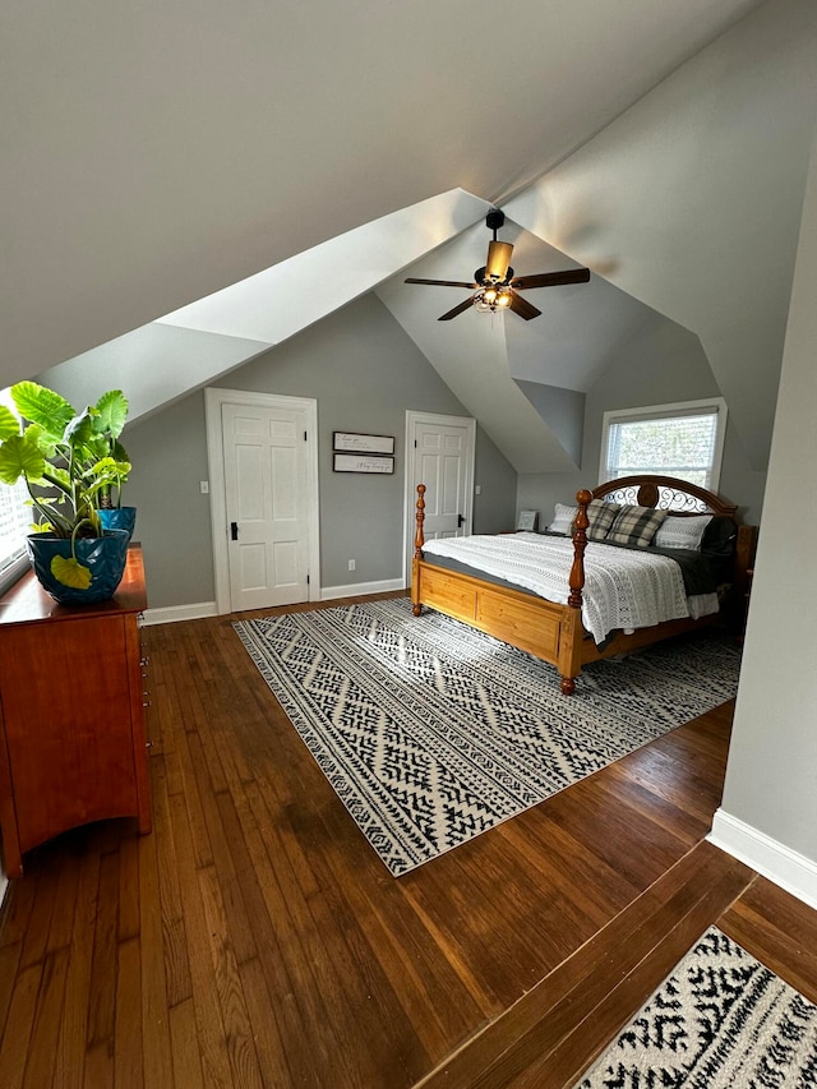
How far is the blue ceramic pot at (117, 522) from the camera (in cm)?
201.6
